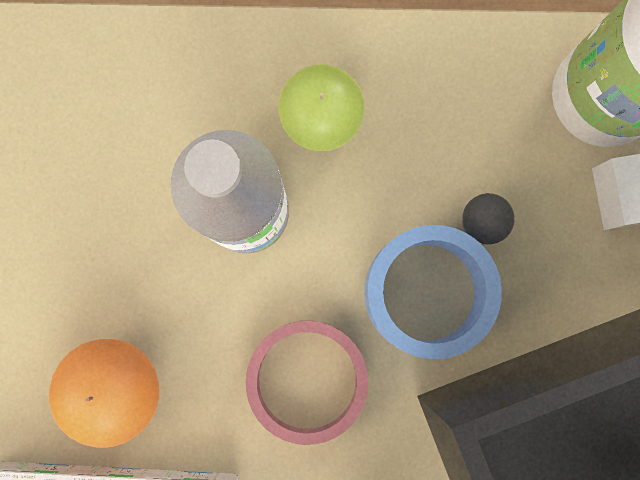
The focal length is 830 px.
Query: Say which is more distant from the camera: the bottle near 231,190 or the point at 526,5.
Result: point at 526,5
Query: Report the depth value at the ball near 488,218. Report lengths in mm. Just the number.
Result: 621
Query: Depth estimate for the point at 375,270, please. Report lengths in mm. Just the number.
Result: 609
